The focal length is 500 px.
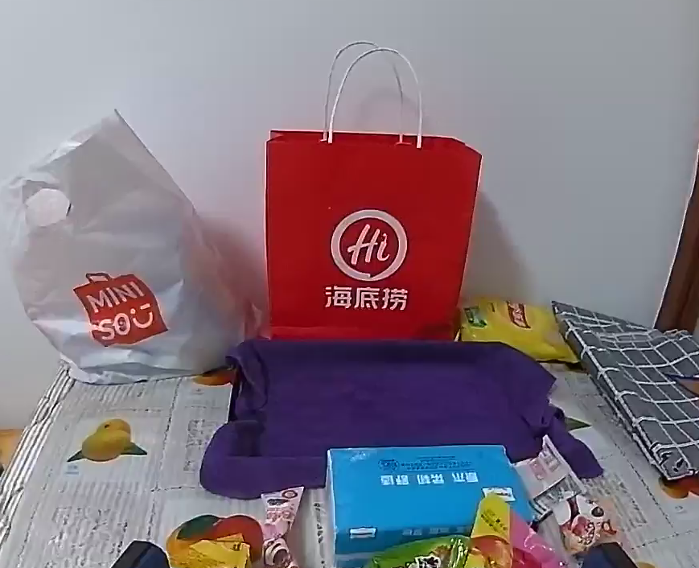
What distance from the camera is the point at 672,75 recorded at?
2.030 feet

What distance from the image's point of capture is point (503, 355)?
592 millimetres

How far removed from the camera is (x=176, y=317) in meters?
0.518

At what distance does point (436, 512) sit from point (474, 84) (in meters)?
0.538

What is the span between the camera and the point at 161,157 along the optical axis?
0.607 metres

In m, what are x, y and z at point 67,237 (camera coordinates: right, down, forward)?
(-0.270, -0.059, 0.425)

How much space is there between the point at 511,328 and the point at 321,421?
0.300m

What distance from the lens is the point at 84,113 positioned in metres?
0.568

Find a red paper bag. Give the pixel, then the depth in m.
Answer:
(373, 241), 0.554 m

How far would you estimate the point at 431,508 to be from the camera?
1.085 ft

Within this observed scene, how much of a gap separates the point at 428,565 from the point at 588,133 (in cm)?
63.8

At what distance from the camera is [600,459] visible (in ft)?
1.514

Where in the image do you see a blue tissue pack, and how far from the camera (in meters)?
(425, 503), 0.334 meters

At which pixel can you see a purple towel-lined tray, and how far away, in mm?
(384, 401), 540 mm

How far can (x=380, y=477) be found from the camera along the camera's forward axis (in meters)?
0.354

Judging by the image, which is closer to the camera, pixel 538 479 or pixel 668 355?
pixel 538 479

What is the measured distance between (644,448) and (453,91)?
0.506 meters

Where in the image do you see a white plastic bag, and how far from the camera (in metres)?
(103, 272), 0.474 metres

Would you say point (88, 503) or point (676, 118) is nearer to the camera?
point (88, 503)

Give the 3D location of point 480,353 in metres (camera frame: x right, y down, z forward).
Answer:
(0.164, 0.084, 0.602)
